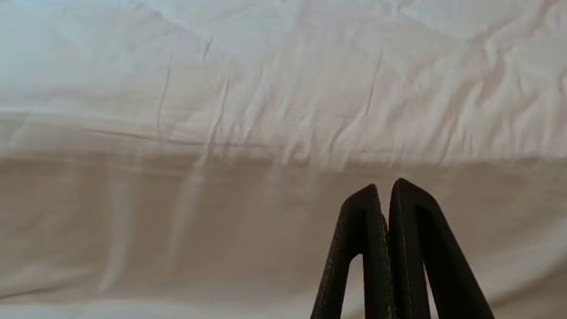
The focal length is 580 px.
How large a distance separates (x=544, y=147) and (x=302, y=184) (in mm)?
221

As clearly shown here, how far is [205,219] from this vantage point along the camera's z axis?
0.573 m

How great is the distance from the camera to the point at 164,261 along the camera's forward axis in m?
0.609

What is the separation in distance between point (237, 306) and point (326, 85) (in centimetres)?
25.0

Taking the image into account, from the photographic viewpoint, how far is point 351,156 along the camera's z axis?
526 millimetres

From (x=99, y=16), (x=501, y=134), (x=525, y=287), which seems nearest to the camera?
(x=501, y=134)

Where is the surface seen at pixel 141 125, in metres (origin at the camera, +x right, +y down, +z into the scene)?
(-0.126, -0.028, 0.538)

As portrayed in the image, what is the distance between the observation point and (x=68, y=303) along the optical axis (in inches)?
25.45

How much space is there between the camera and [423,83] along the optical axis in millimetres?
557

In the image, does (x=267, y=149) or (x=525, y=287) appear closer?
(x=267, y=149)

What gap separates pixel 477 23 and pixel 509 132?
17.3cm

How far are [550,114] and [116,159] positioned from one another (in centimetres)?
39.7

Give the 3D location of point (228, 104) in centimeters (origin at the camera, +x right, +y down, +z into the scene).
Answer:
(-5.1, -4.8, 54.6)

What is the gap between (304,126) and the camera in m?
0.534

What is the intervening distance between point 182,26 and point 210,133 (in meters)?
0.158

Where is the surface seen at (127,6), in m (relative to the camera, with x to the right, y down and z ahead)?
(-0.167, -0.160, 0.666)

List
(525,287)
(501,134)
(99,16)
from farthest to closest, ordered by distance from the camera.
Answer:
(99,16), (525,287), (501,134)

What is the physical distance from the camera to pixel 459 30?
63.4 centimetres

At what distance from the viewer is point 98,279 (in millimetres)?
634

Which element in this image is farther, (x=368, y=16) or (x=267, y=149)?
(x=368, y=16)

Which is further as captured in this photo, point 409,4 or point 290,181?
point 409,4

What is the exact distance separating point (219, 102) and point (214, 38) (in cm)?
9.8

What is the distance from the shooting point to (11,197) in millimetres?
585
